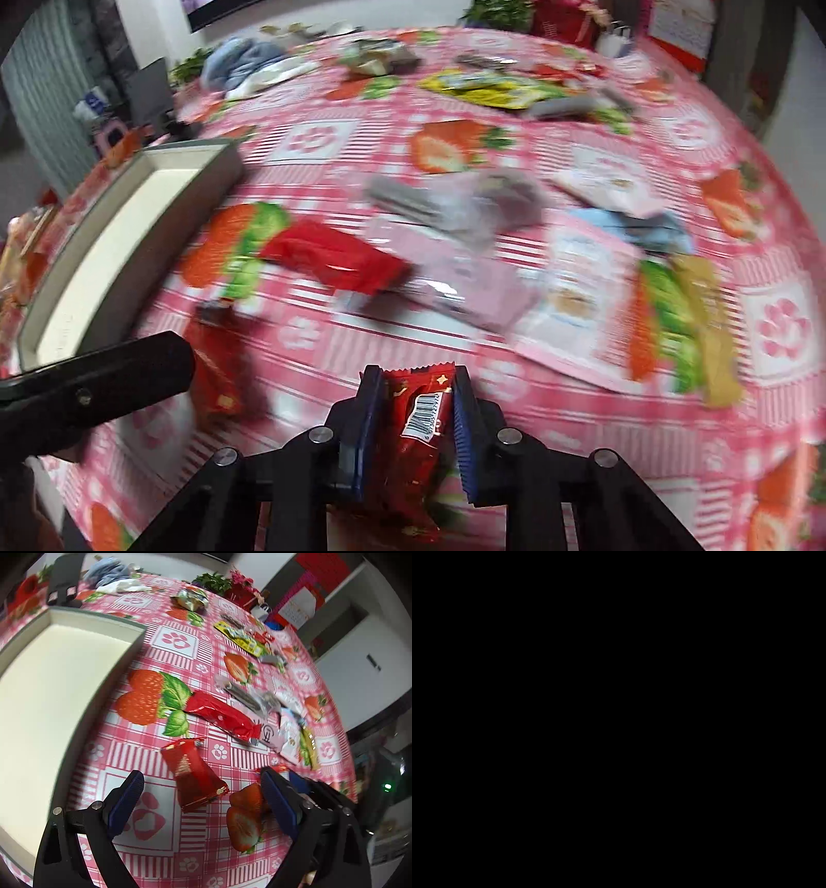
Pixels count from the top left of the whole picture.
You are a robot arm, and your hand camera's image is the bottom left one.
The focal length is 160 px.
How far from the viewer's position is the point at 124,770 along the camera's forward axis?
123 mm

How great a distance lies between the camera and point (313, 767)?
0.24 metres

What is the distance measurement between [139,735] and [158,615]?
0.25 meters

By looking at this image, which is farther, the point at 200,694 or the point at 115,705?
the point at 200,694

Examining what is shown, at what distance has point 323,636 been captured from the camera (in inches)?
86.79

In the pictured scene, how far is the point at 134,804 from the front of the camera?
0.09m

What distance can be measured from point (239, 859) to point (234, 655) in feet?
1.06

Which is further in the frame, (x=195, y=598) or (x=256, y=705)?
(x=195, y=598)

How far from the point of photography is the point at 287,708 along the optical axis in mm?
266

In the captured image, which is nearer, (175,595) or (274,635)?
(175,595)

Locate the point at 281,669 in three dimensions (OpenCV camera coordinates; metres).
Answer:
(0.214, -0.163, 0.370)

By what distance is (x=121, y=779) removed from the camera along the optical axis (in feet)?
0.39

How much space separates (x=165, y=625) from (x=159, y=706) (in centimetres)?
17.5

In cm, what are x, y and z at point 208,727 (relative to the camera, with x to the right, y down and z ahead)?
(0.7, -0.2, 18.1)

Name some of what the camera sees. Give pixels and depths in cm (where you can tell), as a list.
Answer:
- pale open box (52, 687)
- longer red packet (219, 715): 17.2 cm
- black stand (64, 581)

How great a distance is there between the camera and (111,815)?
6.1cm

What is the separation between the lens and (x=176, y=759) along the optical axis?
0.14 metres

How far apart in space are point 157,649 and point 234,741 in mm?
166
